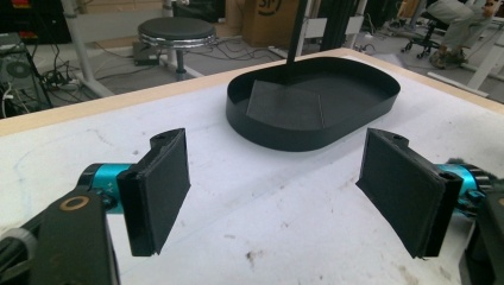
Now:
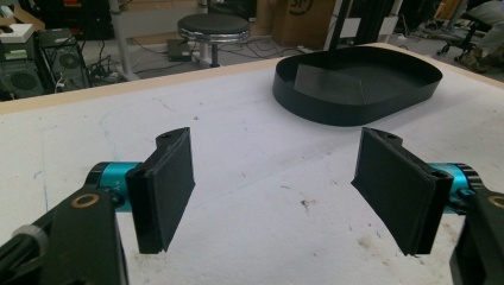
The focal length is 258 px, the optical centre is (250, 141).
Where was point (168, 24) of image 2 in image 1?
[131, 27]
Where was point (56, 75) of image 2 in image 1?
[3, 85]
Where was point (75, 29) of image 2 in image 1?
[27, 32]
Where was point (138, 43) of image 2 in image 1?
[101, 46]
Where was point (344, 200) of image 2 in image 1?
[294, 247]
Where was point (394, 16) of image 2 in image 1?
[359, 15]
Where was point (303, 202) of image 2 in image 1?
[249, 255]
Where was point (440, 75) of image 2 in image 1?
[398, 87]
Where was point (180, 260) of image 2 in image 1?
out of view
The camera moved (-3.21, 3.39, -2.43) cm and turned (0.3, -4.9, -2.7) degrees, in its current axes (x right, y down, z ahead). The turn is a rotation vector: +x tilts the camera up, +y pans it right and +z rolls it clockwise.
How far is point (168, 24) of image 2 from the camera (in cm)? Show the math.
In image 1: (131, 27)
Lens distortion: small
With the camera's turn undone = (131, 27) rotated by (-0.3, 4.9, 2.7) degrees = (162, 28)
Parallax in x = 162 − 168 = -6 px, too small to triangulate
Depth by eye ≈ 164.8 cm
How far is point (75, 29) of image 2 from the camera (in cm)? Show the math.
In image 1: (27, 32)
Lens distortion: small
With the camera's turn undone = (27, 32) rotated by (-0.3, 4.9, 2.7) degrees = (68, 31)
Parallax in x = 68 − 75 = -7 px, too small to triangulate
Depth by eye ≈ 205.4 cm
